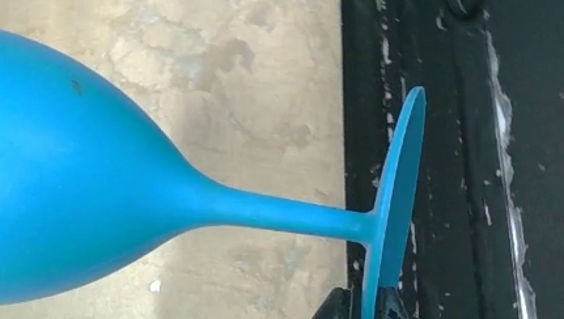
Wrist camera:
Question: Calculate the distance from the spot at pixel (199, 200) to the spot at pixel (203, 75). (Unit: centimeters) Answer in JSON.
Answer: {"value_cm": 19.8}

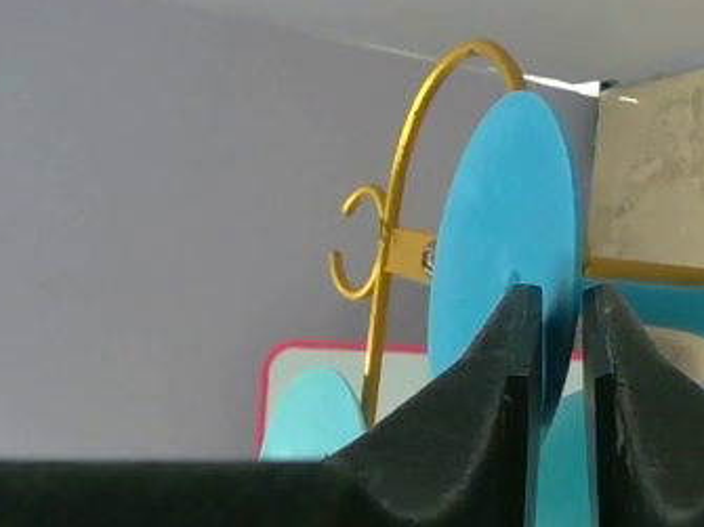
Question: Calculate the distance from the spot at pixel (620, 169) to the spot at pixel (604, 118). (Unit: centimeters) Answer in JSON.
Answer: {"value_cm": 6.0}

